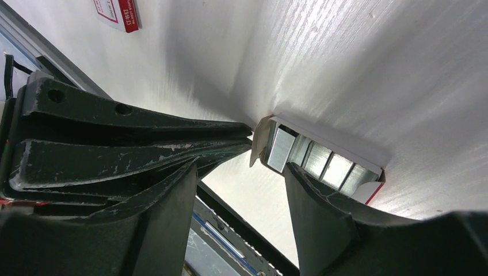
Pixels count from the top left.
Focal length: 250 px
**How big is the sideways gap from the hand to the white-and-red box at (115, 11), and which way? Roughly is fine. Answer in a sentence.**
To be in line with the white-and-red box at (115, 11), the fingertips should slide 87mm to the left.

**What's the approach-axis offset to the white-and-red box at (115, 11) from the fingertips? Roughly is fine. Answer in a sentence.**
The white-and-red box at (115, 11) lies ahead of the gripper tips, along the gripper axis, by 96mm.

